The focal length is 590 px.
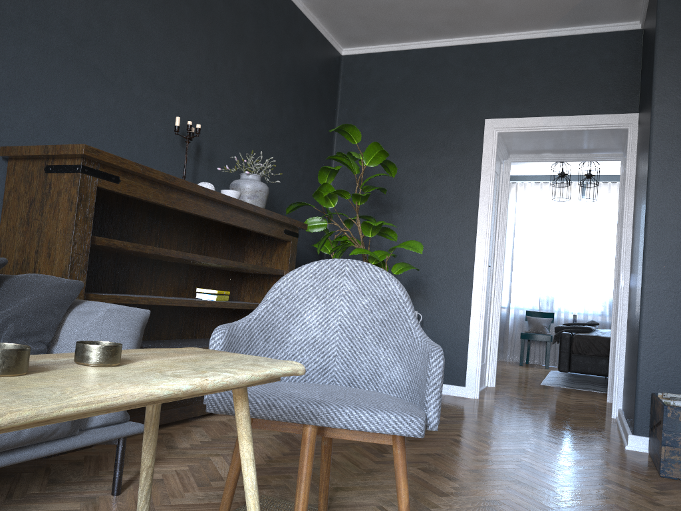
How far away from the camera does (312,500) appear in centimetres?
197

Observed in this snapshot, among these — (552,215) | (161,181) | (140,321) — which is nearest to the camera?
(140,321)

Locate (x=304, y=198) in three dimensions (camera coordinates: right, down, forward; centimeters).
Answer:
(-30, -55, 494)

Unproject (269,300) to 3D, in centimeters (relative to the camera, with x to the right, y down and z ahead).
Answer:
(-22, 11, 182)

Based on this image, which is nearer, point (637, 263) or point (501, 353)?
point (637, 263)

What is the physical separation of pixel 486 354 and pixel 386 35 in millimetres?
2993

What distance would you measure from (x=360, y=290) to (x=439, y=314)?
3.12m

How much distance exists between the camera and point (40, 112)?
2555 millimetres

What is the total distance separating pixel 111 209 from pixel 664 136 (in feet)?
9.96

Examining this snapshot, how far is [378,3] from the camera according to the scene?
4579mm

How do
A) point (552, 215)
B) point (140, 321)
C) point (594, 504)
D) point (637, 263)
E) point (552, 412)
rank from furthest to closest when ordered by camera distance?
point (552, 215), point (552, 412), point (637, 263), point (594, 504), point (140, 321)

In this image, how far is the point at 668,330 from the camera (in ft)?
10.7

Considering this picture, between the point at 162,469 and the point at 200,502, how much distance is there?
0.36 metres

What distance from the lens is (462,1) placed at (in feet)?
14.6

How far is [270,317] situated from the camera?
1813mm

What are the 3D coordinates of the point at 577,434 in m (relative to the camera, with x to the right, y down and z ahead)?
(1.43, 1.02, 3.55)

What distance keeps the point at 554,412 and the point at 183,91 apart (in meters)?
3.37

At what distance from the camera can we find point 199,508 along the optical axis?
1815 mm

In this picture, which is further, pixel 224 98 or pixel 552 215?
pixel 552 215

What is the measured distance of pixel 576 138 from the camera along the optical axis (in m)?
5.00

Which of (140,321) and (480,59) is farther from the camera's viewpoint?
(480,59)

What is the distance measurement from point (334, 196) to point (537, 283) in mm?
5778

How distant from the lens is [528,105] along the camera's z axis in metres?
4.78
